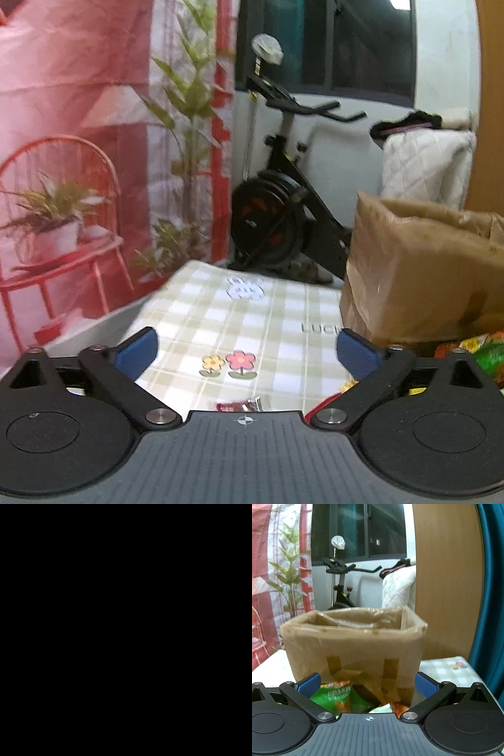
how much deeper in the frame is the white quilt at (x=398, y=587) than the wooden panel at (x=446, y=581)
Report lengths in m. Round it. 0.28 m
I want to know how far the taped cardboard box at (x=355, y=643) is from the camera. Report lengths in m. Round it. 0.26 m
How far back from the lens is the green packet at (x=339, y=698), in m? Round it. 0.23 m
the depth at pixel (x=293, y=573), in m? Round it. 0.95 m
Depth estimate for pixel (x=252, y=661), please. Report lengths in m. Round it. 0.75 m
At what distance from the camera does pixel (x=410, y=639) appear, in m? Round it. 0.26 m
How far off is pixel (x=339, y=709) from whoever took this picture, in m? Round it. 0.23 m
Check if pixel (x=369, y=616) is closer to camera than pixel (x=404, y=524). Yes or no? yes
